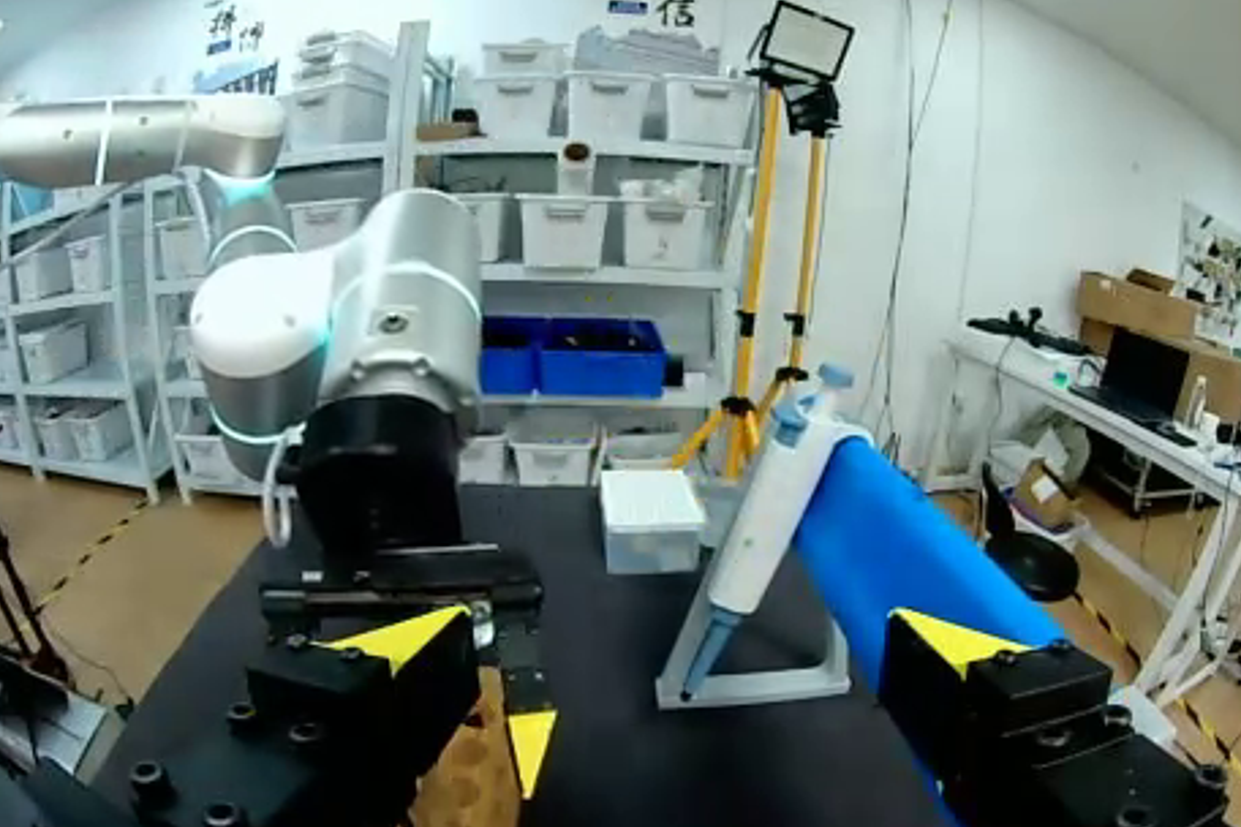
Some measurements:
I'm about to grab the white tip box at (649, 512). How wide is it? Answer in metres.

0.11

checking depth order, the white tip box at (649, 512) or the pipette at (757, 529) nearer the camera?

pipette

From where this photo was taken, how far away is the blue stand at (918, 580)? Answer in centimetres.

20

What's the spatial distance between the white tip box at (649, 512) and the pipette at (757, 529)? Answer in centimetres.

33

